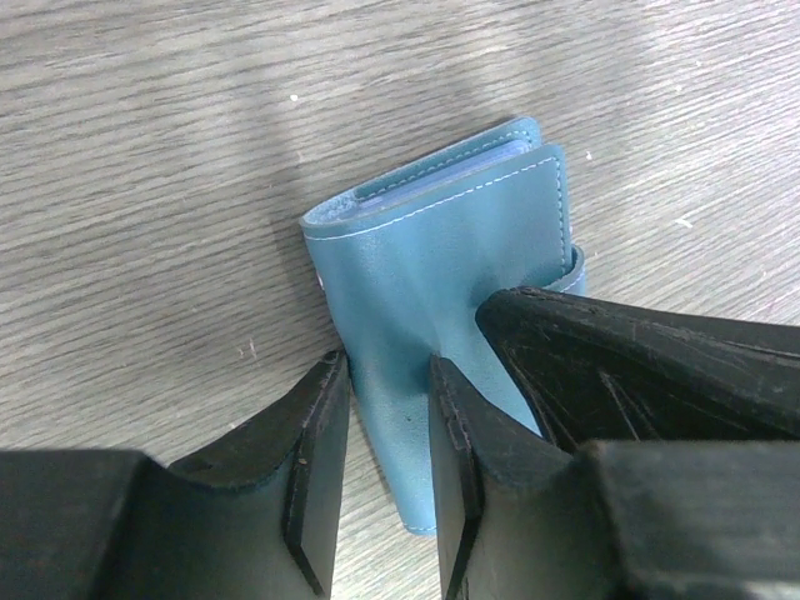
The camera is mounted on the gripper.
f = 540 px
Distance from the claw tips to the card holder near <448, 231> is estimated at 0.042 meters.
